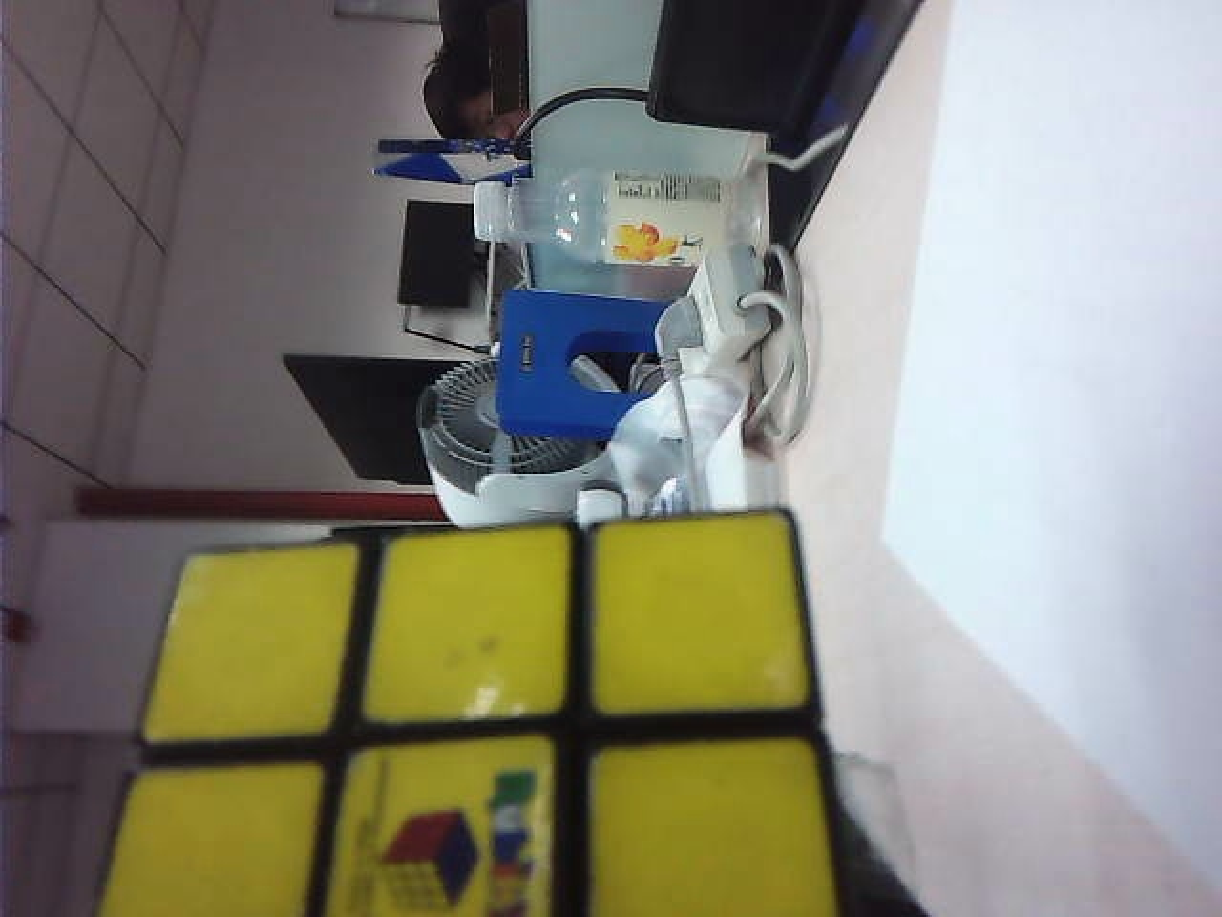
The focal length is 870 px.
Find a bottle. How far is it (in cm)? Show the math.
Location: (617, 218)
Opposite edges: (613, 263), (618, 171)
Apparent size = sqrt((618 - 613)**2 + (263 - 171)**2) = 92 px
Actual size ~ 6.2 cm
Distance from the camera = focal length * actual size / apparent size = 870 * 6.2 / 92 = 58.6 cm
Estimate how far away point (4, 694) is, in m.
2.867
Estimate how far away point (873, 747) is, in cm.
38.4
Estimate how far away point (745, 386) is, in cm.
57.7
